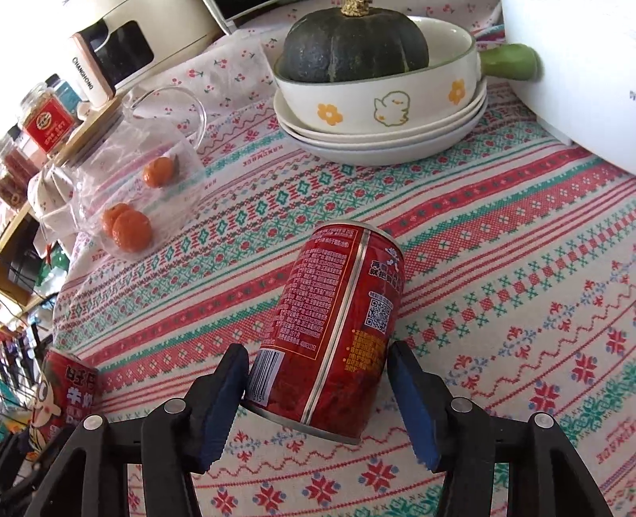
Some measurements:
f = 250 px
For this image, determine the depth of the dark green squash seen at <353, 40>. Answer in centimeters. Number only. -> 12.4
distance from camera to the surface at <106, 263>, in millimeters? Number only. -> 260
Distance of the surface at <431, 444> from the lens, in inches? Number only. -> 2.4
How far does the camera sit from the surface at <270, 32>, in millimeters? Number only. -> 234
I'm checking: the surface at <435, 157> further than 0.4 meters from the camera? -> No.
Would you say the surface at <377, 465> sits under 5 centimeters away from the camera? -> No.
